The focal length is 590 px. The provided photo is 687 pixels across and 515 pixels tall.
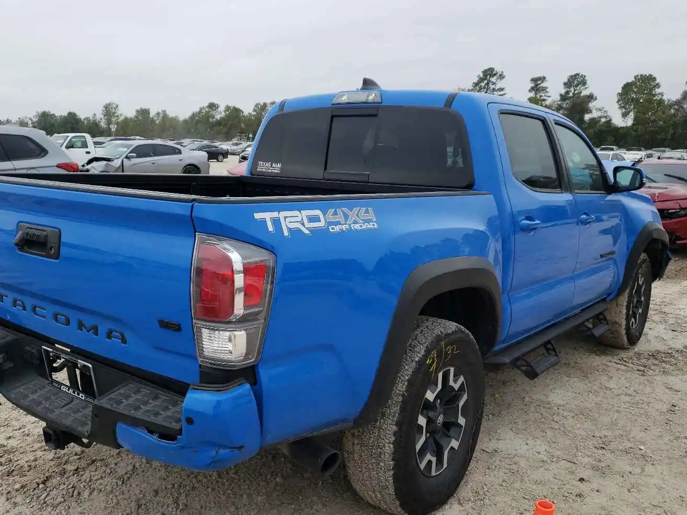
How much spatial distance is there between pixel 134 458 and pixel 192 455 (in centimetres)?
147

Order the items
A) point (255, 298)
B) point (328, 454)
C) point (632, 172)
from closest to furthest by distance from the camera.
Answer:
point (255, 298) → point (328, 454) → point (632, 172)

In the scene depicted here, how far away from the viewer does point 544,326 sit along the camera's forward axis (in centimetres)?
381

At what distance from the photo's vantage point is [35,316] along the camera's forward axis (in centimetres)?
236

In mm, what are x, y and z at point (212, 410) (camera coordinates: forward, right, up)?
(1813, -412, -480)

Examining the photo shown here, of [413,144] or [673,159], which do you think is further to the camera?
[673,159]

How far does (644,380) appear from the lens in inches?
179

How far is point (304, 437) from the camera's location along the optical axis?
7.17ft

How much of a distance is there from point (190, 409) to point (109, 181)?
214 cm

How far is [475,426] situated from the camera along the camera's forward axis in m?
2.95

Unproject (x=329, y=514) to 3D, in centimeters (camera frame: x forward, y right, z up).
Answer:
(273, -7, -121)

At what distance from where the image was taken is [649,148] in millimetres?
72750

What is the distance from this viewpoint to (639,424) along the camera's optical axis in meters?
3.78

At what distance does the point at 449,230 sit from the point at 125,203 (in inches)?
55.8

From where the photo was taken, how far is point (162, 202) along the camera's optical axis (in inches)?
74.9

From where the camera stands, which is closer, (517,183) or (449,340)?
(449,340)

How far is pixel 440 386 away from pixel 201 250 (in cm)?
138

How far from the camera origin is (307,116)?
12.6 feet

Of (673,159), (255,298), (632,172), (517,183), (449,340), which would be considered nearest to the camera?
(255,298)

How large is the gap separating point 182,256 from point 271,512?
4.94ft

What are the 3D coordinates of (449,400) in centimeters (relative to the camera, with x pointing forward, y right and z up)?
(280, 50, -68)

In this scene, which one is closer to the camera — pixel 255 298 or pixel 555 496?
pixel 255 298

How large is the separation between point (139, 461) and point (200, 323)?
167cm
